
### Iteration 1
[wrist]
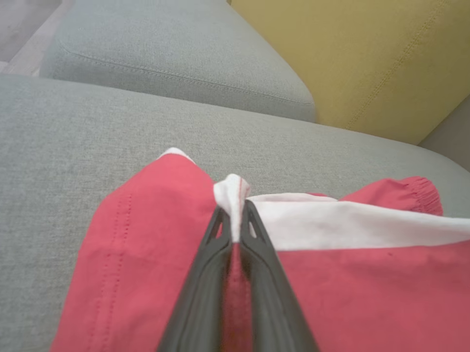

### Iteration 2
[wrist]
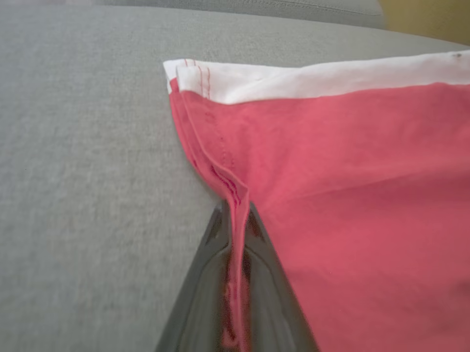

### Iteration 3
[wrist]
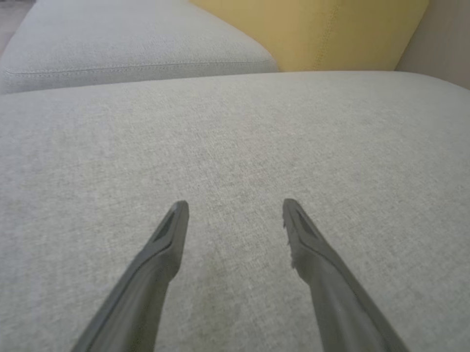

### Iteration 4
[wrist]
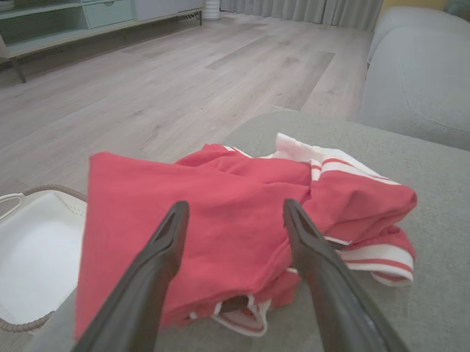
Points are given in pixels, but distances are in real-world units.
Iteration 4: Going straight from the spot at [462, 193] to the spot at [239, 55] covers 190.1 centimeters.
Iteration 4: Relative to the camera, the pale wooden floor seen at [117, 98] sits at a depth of 122.3 centimeters.
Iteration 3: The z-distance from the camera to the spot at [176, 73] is 45.3 centimeters.
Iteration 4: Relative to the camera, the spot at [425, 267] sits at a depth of 16.1 centimeters.
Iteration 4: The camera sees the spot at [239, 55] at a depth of 186.0 centimeters.
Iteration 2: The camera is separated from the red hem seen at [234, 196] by 9.8 centimeters.
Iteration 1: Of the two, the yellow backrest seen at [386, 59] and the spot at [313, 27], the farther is the spot at [313, 27].
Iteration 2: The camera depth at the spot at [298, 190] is 10.7 centimeters.
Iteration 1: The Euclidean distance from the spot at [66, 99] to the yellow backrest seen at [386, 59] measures 55.6 centimeters.
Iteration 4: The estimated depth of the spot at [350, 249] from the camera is 14.8 centimeters.
